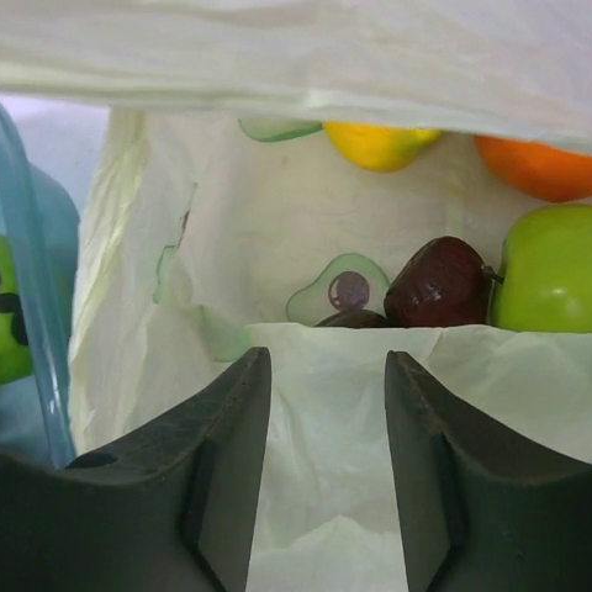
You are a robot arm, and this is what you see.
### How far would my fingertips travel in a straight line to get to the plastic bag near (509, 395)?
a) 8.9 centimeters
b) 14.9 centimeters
a) 8.9 centimeters

